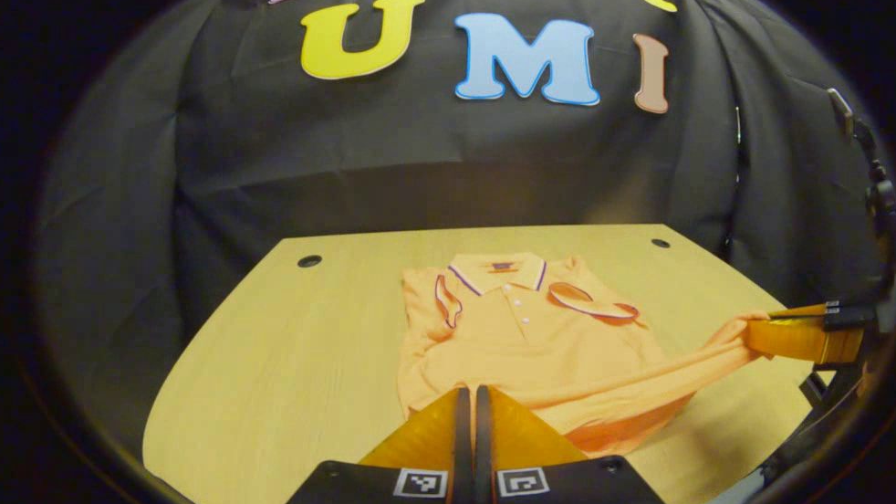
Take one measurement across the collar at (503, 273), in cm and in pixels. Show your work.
True size ≈ 16.8 cm
Endpoints: (455, 275), (545, 272)
Apparent size = √((545 − 455)² + (275 − 272)²) = 90 px
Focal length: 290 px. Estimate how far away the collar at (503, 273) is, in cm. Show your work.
Distance from the camera = focal length × true size ÷ apparent size = 290 × 16.8 ÷ 90 = 54.1 cm
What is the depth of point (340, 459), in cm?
21.2
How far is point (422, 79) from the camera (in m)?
0.58
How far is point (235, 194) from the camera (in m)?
0.66
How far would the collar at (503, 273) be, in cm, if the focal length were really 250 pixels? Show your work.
Distance from the camera = focal length × true size ÷ apparent size = 250 × 16.8 ÷ 90 = 46.7 cm
